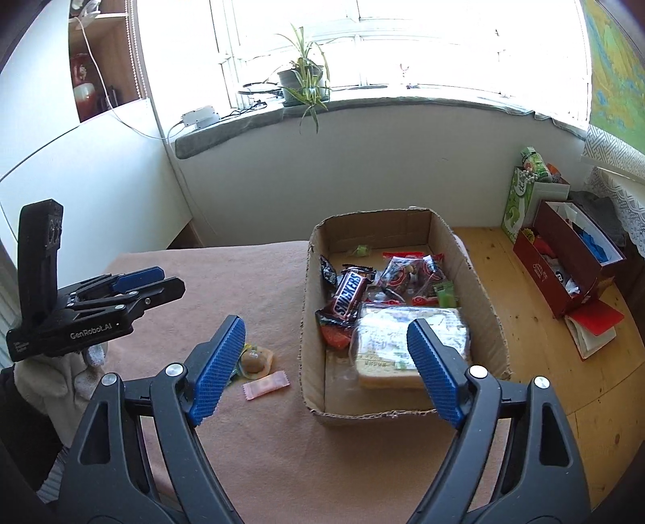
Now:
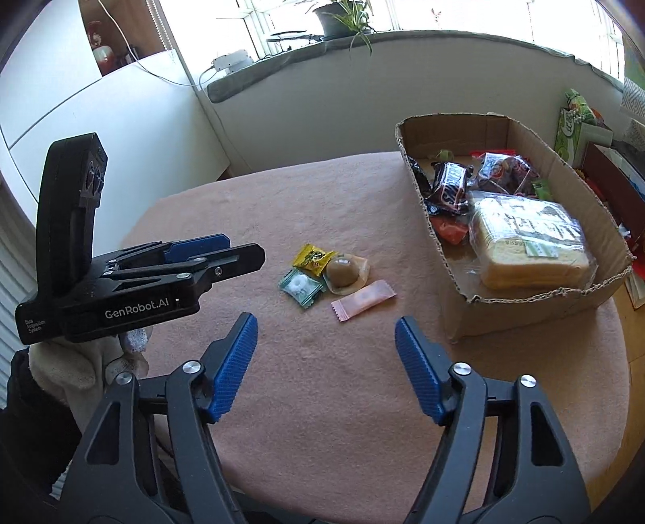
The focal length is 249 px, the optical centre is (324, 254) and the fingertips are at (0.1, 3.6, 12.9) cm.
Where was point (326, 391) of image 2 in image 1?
[235, 446]
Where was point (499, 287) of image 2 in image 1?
[372, 388]
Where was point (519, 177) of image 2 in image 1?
[423, 279]
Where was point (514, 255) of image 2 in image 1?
[381, 368]
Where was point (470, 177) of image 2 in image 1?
[372, 283]
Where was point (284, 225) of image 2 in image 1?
[219, 311]
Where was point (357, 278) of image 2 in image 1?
[263, 368]
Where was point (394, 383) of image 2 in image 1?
[280, 447]
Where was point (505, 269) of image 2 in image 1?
[371, 379]
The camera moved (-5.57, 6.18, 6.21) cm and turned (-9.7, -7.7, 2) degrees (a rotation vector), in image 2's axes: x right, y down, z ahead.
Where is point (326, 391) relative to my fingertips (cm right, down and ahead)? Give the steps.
Same point in image 1: (235, 446)
Lens distortion: too large to triangulate
Estimated depth ≈ 15.3 cm
Right of the camera ≈ 0.1 cm
Down from the camera ≈ 9.5 cm
Offset = (right, down, depth) - fingertips = (0.1, 9.5, 15.3) - (0.1, 3.6, 12.9) = (0.0, 5.9, 2.4) cm
Is that point where the fingertips would close? no
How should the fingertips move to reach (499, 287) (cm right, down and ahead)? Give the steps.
Same point in image 1: (372, 388)
Lens distortion: too large to triangulate
Estimated depth ≈ 14.8 cm
Right of the camera ≈ 12.8 cm
Down from the camera ≈ 2.5 cm
Offset = (right, down, depth) - fingertips = (12.8, 2.5, 14.8) - (0.1, 3.6, 12.9) = (12.7, -1.1, 1.9) cm
Is that point where the fingertips would close? no
